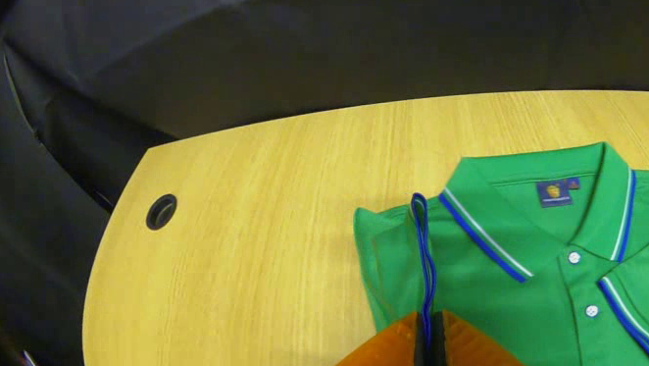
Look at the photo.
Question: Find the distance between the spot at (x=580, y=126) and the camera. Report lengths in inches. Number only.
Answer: 9.0

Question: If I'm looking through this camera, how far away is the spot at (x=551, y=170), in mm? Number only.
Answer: 208

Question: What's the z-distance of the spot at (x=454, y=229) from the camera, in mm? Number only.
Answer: 214

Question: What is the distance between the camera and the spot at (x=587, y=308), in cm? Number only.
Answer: 12.9

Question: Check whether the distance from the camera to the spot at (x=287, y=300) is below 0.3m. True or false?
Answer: True

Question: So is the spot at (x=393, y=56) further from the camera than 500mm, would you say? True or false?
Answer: False

